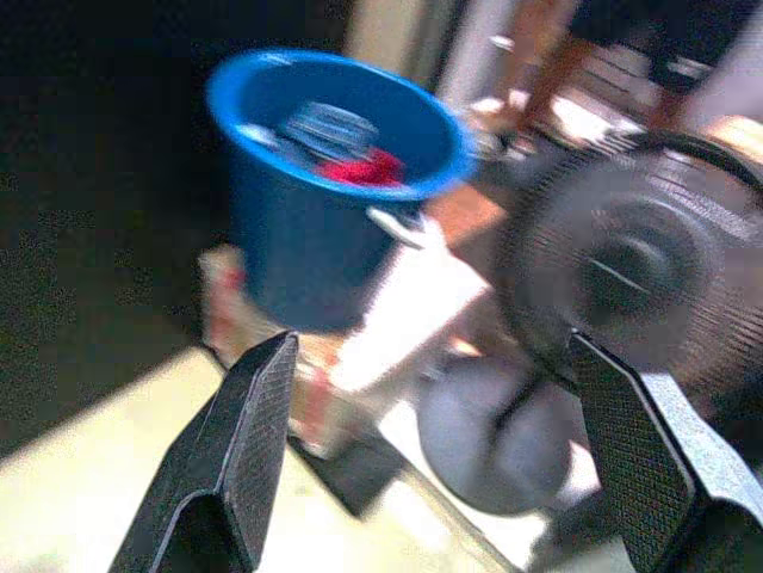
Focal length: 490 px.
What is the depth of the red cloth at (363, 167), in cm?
74.1
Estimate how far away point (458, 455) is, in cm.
88.5
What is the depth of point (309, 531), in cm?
78.2
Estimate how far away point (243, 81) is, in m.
0.59
